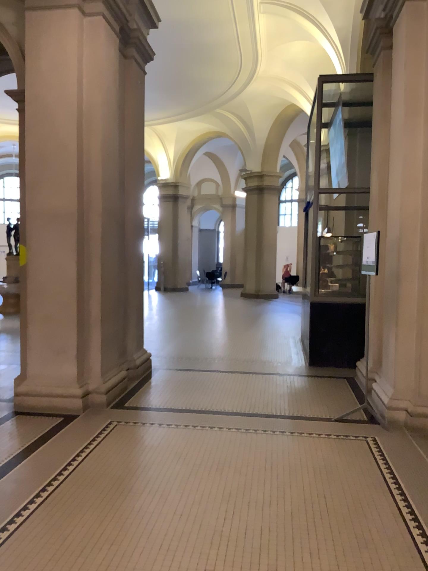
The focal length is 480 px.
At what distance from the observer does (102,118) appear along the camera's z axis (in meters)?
4.91

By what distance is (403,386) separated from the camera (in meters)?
4.48

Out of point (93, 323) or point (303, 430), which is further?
point (93, 323)

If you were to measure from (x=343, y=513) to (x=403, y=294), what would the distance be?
2210mm

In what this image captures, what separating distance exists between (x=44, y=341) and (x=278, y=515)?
295 cm

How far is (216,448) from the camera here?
153 inches

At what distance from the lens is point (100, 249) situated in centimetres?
495

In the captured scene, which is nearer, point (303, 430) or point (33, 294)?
point (303, 430)

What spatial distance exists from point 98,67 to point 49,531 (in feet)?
13.6

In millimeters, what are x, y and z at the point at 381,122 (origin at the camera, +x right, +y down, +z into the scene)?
(1688, -1572, 4809)

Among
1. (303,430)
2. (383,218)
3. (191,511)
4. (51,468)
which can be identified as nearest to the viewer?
(191,511)

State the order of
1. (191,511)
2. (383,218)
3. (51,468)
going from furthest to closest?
(383,218) > (51,468) > (191,511)

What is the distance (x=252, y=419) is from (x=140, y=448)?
117 centimetres

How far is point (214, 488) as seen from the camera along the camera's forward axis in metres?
3.21

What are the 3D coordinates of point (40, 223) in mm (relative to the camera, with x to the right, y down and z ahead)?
(-1712, -556, 4738)

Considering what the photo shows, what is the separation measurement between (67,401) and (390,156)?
155 inches

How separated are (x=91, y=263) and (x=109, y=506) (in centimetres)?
257

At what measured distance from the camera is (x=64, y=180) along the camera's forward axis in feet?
15.8

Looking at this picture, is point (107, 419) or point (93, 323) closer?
point (107, 419)

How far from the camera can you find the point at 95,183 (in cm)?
488

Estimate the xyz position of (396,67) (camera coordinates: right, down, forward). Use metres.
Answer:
(1.73, -2.00, 4.52)

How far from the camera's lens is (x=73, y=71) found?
4.72 m

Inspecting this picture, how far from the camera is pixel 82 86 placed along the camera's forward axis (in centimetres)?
477
